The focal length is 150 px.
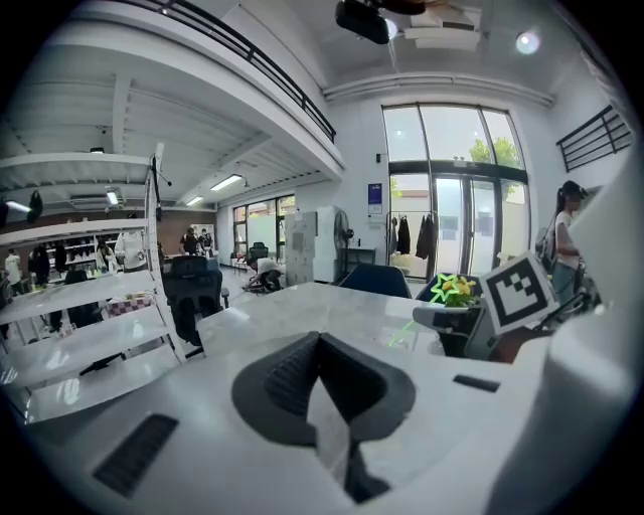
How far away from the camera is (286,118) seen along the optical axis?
1.457 m

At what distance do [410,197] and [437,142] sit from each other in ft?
4.932

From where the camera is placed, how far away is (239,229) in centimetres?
484.4

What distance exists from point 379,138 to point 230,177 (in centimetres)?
330.2

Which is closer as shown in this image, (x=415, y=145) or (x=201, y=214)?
(x=415, y=145)

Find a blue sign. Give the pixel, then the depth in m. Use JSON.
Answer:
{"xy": [374, 194], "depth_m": 3.012}

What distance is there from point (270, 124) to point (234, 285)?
3.449m

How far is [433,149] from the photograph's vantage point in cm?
244.5

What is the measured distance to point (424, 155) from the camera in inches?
100.89

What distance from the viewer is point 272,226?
14.674ft

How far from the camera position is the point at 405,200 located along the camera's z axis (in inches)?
116.01

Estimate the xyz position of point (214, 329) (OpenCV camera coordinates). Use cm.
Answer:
(-31.1, 21.1, 36.9)

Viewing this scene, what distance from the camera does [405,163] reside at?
277.2 cm

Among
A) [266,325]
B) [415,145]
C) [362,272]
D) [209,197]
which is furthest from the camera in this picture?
[209,197]

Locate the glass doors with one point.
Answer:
[453, 191]

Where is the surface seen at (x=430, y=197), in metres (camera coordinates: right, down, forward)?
(2.327, -1.283, 2.688)

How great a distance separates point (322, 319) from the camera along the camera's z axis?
473 mm

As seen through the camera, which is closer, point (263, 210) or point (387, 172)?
point (387, 172)

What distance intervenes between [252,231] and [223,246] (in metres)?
1.223
